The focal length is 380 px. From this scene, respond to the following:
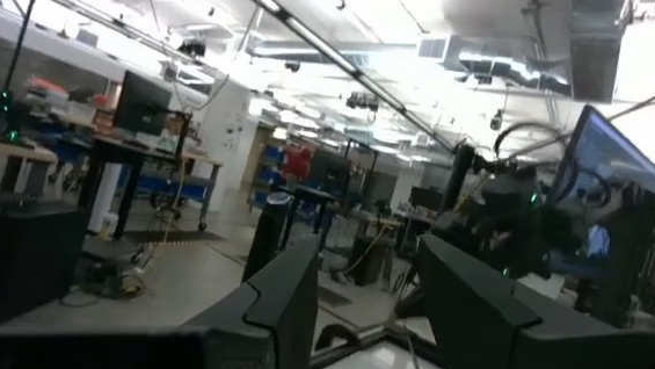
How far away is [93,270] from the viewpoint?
2.824 meters

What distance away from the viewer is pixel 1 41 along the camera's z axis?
3.581 metres

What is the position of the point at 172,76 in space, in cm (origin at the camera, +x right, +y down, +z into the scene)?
(-226.8, -158.4, 552.2)

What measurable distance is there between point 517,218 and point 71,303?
8.927 ft

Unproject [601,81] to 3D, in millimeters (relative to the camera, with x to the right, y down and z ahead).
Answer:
(2363, -886, 3160)

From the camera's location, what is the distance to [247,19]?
498.1cm

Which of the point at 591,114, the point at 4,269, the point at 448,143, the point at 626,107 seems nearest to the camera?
the point at 591,114

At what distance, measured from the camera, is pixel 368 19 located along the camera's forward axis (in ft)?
13.527

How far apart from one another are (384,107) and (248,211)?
8.735 ft

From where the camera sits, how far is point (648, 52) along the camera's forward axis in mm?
3121

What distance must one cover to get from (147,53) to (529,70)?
16.038ft

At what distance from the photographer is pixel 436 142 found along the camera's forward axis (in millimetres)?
5678

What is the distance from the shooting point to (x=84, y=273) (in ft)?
9.073

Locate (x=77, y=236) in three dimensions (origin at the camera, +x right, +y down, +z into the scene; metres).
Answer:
(-1.589, 0.328, 2.403)

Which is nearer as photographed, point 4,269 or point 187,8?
point 4,269

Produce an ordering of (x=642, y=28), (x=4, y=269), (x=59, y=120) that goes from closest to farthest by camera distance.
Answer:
(x=4, y=269)
(x=59, y=120)
(x=642, y=28)

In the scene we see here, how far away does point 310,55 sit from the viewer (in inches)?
197.44

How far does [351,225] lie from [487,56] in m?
2.868

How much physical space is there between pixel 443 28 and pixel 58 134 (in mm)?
3573

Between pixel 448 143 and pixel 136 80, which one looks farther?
pixel 448 143

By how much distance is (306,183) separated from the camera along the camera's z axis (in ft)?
16.215

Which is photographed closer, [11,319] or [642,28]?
[11,319]

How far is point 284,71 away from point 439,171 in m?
2.832
